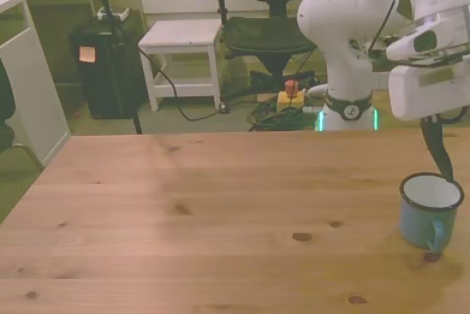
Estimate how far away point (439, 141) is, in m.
0.639
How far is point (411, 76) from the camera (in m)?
0.614
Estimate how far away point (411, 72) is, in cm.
61.3
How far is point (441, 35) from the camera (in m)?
0.600
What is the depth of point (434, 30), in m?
0.599
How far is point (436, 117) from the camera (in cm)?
63.5
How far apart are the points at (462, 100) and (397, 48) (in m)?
0.113
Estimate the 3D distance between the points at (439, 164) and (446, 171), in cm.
1.6
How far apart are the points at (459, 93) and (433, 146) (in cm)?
7.8
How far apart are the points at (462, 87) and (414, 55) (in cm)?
8.4
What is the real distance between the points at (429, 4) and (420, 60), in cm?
7.4
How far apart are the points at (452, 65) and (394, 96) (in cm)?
8.7
